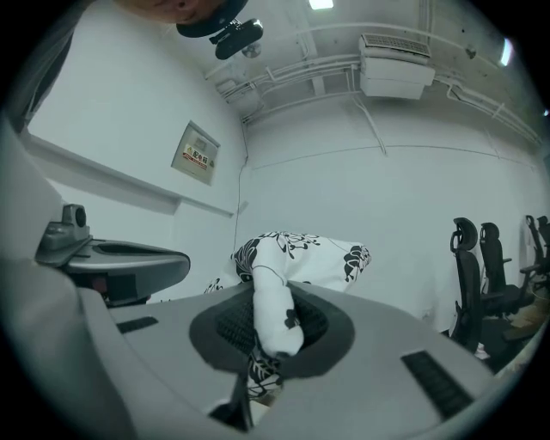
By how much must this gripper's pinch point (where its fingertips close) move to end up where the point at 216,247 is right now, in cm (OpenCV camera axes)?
(-57.7, 22.8, 111.0)

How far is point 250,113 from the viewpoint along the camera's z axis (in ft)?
4.47

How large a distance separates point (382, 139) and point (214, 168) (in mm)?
1540

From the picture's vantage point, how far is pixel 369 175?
924 mm

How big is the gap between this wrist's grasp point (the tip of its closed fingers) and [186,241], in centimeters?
110.5

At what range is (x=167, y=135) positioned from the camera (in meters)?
0.73

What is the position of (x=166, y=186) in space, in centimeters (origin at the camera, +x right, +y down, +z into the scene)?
(-80.1, -23.5, 77.5)

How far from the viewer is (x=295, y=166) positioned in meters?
1.21

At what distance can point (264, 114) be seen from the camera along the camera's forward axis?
1.30m

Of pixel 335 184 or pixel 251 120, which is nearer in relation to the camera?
pixel 335 184

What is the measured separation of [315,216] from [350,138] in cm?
77.8

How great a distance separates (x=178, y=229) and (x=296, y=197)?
3.503 ft

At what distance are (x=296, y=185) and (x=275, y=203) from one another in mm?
286

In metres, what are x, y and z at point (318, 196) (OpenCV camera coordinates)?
(0.386, -0.204, 1.136)

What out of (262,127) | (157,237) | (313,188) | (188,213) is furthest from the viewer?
(262,127)

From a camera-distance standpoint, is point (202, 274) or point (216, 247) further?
point (216, 247)

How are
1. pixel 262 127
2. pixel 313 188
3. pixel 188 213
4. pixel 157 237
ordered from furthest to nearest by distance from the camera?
pixel 262 127 > pixel 313 188 > pixel 188 213 > pixel 157 237

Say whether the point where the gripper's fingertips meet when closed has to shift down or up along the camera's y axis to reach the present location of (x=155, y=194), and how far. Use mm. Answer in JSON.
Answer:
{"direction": "up", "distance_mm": 234}

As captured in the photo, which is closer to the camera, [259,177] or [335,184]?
[335,184]

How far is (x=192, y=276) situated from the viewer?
931 millimetres

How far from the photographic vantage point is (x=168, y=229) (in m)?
0.86

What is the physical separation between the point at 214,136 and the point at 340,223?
1415 millimetres

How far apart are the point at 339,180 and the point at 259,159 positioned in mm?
882

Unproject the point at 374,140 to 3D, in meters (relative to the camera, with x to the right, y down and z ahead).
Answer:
(0.845, -0.673, 0.858)

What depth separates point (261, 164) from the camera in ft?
4.48

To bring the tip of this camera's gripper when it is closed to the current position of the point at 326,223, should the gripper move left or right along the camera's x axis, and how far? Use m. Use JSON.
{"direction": "right", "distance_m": 0.468}

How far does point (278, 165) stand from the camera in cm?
128.2
